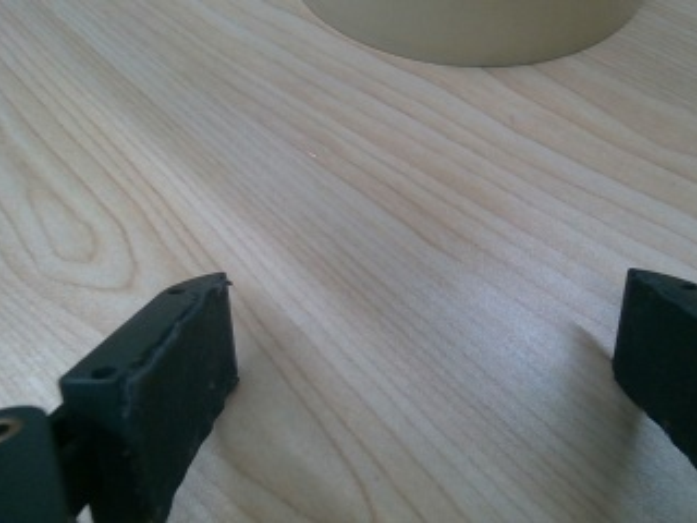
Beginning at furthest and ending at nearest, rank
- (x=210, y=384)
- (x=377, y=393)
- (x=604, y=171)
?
1. (x=604, y=171)
2. (x=377, y=393)
3. (x=210, y=384)

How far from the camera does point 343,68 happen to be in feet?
0.483

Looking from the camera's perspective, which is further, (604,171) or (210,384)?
(604,171)

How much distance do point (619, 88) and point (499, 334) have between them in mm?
90

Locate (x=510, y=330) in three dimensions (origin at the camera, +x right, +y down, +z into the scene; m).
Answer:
(0.036, 0.015, 0.103)

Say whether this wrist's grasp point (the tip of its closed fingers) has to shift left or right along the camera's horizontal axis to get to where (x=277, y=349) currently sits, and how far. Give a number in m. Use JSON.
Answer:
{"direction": "left", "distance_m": 0.033}

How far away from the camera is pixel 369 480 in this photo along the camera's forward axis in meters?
0.091

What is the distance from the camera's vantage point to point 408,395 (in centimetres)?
9.8

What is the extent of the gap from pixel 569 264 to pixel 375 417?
2.30 inches

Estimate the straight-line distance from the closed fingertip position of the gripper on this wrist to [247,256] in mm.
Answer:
43

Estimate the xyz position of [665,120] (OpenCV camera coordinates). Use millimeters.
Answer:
(92, -41, 130)

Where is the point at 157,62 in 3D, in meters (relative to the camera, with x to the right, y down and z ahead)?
(-0.060, -0.063, 0.153)

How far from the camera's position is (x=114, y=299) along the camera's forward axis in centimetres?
11.3

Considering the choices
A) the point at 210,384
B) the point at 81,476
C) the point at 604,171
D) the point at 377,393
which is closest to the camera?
the point at 81,476

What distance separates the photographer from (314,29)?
0.157m

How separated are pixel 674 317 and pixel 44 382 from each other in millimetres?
121

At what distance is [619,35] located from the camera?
0.148 m

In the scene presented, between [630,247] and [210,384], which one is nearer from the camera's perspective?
[210,384]

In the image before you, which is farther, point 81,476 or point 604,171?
point 604,171

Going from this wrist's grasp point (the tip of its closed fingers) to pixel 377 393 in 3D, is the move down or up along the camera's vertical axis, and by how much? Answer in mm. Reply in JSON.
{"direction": "down", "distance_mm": 21}

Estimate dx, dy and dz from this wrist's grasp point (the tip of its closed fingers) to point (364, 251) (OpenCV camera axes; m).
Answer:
(-0.013, -0.009, 0.004)

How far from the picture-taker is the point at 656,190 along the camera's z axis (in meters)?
0.118

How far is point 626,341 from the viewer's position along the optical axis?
8.2 cm

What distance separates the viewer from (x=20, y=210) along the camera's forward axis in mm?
127

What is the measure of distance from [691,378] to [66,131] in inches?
6.30

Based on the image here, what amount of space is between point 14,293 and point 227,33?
10.0 cm

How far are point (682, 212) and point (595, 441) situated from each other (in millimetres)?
65
